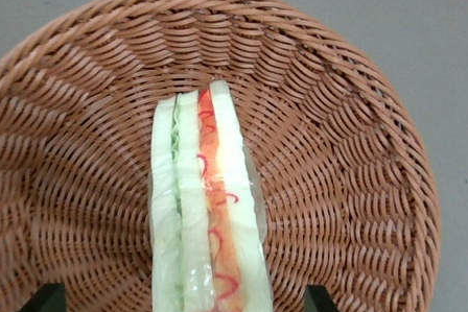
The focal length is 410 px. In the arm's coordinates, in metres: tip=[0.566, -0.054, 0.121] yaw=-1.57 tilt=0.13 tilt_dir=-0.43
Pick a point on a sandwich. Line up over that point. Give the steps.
Sandwich: pixel (207, 231)
Spot straight below the gripper: (188, 285)
Error right in the image ≈ 0.009 m
Error up in the image ≈ 0.021 m
Image right, in the arm's axes = (cos(yaw), sin(yaw)) = (cos(-1.57), sin(-1.57)) = (0.001, -1.000)
Image up, in the arm's axes = (-sin(yaw), cos(yaw)) = (1.000, 0.001)
Move = error right × image right + error up × image up = 0.009 × (0.001, -1.000) + 0.021 × (1.000, 0.001) = (0.021, -0.009) m
Goal = tip + move = (0.566, -0.054) + (0.021, -0.009) = (0.587, -0.063) m
Distance to move = √(0.021² + (-0.009)²) = 0.023 m
Lined up already (within 0.02 m)? 0.023 ≥ 0.02, so no
